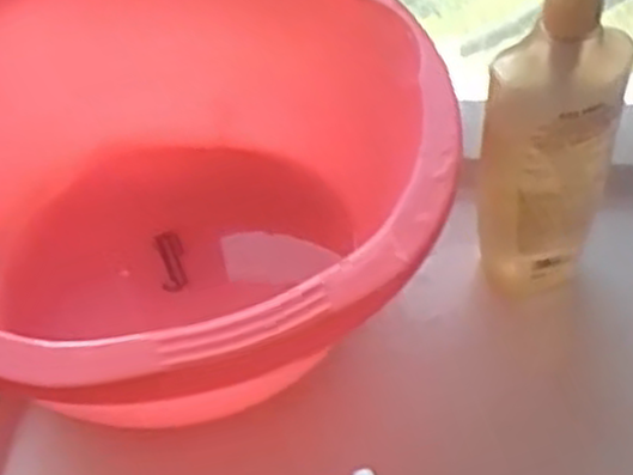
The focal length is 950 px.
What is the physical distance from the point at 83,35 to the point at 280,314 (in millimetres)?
330

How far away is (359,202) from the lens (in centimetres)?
70.0

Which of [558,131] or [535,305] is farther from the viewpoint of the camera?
[535,305]

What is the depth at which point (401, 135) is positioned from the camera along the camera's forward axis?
0.657m

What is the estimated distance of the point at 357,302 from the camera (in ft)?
1.487

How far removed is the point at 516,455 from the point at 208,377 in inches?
11.67

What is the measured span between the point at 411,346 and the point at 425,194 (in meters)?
0.200

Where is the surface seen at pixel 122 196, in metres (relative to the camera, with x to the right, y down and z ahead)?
(-0.147, -0.031, 0.724)

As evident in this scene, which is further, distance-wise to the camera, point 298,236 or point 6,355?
point 298,236

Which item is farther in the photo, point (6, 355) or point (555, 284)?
point (555, 284)

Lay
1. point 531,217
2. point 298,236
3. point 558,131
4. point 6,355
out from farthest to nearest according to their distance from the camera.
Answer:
point 298,236
point 531,217
point 558,131
point 6,355

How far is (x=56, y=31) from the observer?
0.677 metres

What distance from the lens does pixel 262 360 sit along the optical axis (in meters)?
0.445

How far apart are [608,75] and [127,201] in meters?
0.363

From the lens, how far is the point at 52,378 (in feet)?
1.433

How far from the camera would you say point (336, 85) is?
68.6 cm

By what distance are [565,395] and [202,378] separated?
314 mm

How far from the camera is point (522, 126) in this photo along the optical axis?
566mm

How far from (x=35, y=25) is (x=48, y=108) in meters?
0.058

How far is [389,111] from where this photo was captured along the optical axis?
653 mm

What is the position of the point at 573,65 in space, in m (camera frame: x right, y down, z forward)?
(0.142, -0.095, 0.535)

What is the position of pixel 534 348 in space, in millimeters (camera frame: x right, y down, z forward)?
(153, 78, 666)

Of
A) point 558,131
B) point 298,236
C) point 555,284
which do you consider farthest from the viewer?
point 298,236
